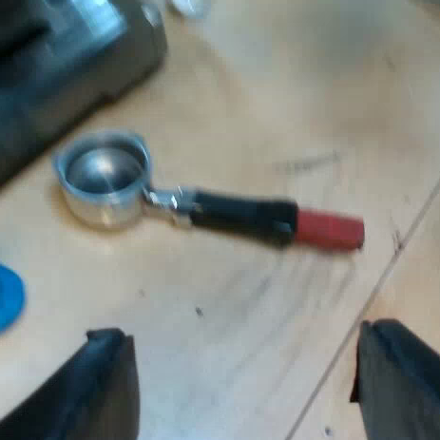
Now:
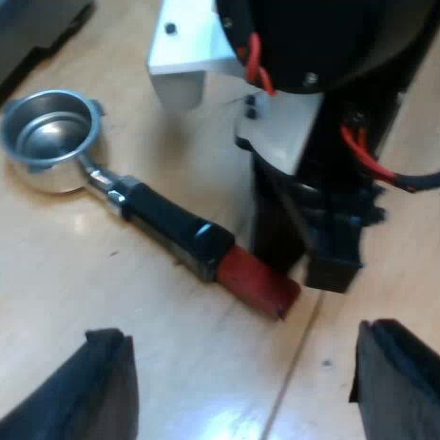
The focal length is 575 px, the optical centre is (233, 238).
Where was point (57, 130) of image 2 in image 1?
[110, 171]
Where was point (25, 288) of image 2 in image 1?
[54, 312]
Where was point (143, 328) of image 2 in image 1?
[159, 369]
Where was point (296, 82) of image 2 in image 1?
moved
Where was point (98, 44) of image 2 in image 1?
[159, 97]
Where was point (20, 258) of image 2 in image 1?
[55, 284]
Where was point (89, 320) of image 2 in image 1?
hidden
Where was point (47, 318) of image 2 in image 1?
[70, 344]
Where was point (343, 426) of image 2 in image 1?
out of view
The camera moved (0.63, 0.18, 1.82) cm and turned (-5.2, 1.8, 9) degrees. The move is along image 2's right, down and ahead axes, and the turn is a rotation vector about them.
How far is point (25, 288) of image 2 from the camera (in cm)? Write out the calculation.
In image 1: (54, 312)
Lens distortion: small
With the camera's turn undone = (54, 312) rotated by (5.2, -1.8, -9) degrees = (46, 289)
Disparity in x = 46 - 25 = 21 px
Pixels from centre = 46 - 233 = -187 px
Depth = (focal length · move right - pixels from centre · move ahead) / disparity = (575 · 0.63 - (-187) · 1.82) / 21 = (362.25 - (-340.34)) / 21 = 702.59 / 21 = 33.5 cm
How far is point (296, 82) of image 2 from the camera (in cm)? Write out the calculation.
In image 1: it moved, so can't triangulate
Depth ≈ 19.4 cm
